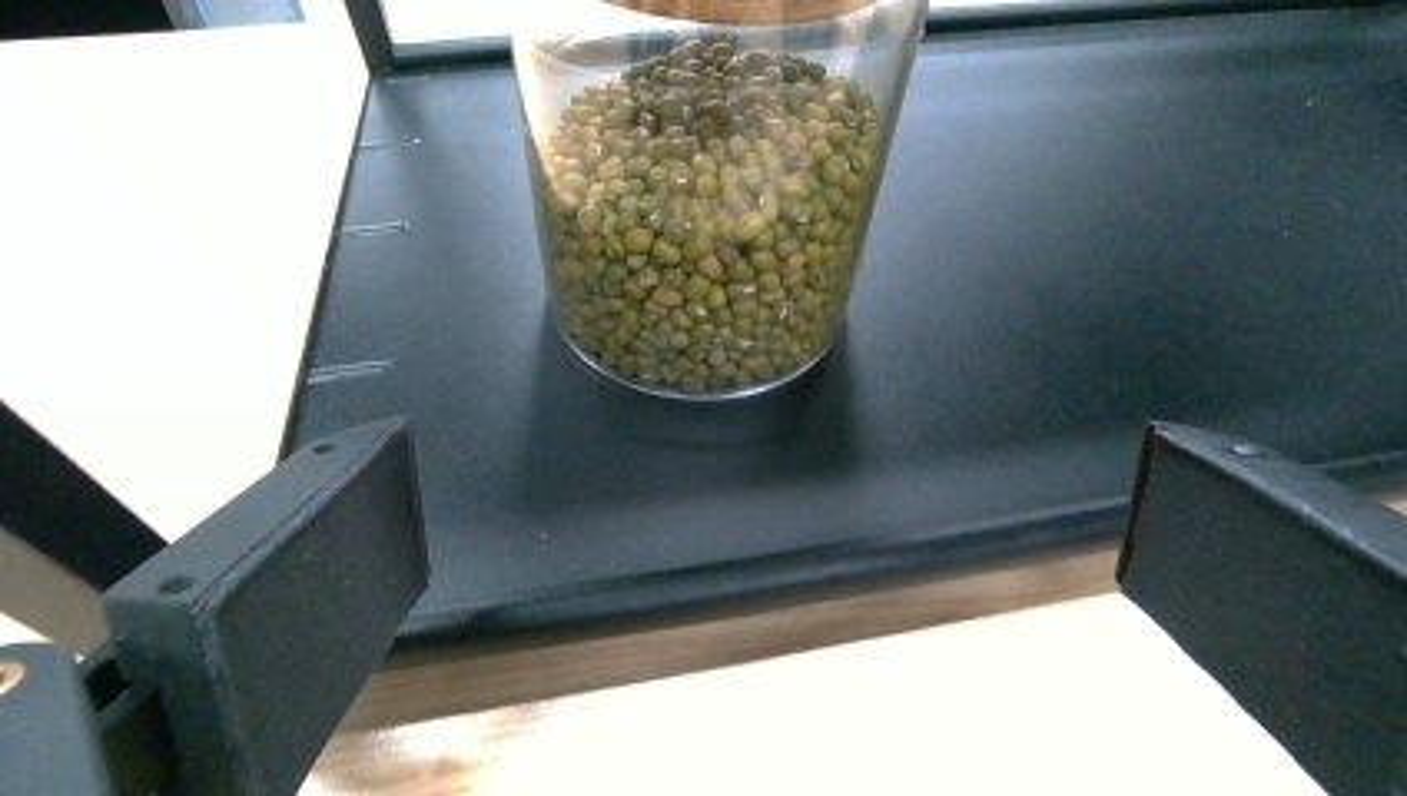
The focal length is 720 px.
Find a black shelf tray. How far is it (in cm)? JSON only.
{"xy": [1136, 260], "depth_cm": 17.1}
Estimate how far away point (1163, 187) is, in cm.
19.1
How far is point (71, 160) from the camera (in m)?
0.209
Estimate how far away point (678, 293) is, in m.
0.122
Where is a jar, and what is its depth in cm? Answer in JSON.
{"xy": [711, 107], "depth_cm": 10.3}
